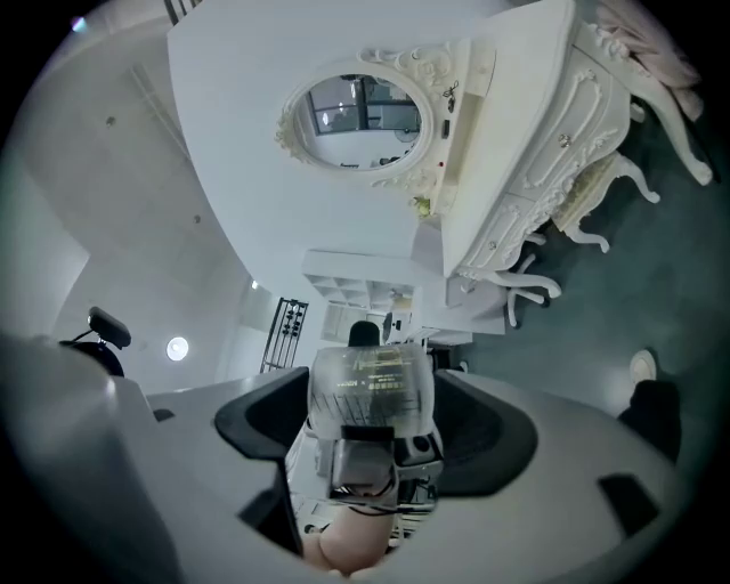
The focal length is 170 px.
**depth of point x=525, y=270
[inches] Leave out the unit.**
34.8

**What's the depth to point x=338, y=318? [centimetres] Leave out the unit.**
344.0

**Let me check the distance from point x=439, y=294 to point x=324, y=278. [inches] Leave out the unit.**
41.6

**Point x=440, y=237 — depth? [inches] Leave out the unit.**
41.6

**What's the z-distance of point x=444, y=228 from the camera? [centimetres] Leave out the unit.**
83.2

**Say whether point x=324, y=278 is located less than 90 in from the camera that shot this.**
yep

